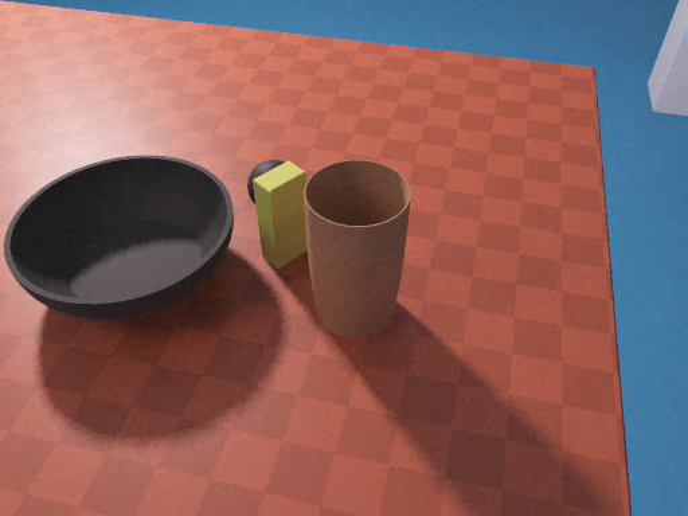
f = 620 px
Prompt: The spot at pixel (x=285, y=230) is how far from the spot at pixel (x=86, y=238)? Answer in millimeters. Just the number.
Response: 159

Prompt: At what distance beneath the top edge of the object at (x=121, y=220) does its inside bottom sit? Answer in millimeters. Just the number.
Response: 43

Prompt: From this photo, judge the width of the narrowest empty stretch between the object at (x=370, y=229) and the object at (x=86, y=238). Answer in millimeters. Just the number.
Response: 59

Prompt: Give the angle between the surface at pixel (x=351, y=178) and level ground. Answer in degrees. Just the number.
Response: 90

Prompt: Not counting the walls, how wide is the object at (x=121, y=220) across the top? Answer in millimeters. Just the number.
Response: 146

